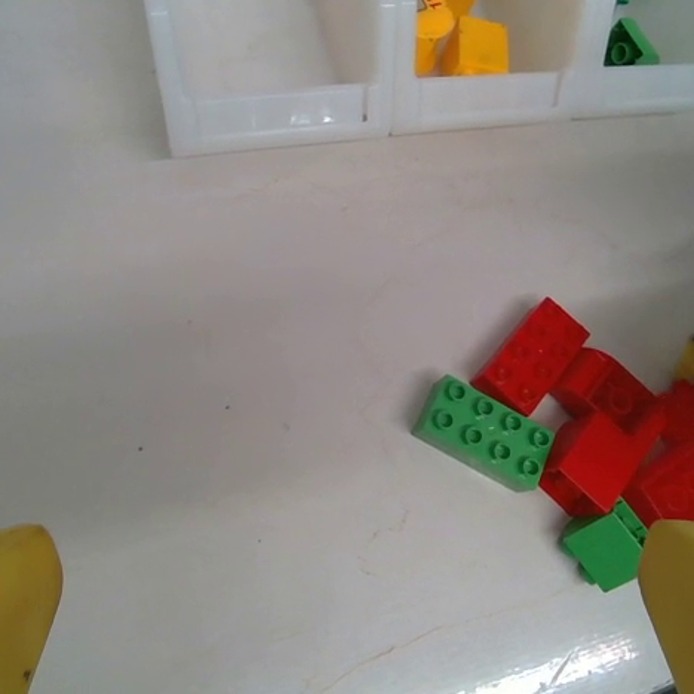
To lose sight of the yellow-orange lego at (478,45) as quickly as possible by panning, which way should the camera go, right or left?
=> left
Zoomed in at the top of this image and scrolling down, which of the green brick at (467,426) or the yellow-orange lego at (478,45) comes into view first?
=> the yellow-orange lego
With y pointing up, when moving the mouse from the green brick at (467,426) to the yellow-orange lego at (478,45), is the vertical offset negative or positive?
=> positive
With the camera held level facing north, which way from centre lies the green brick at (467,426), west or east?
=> east
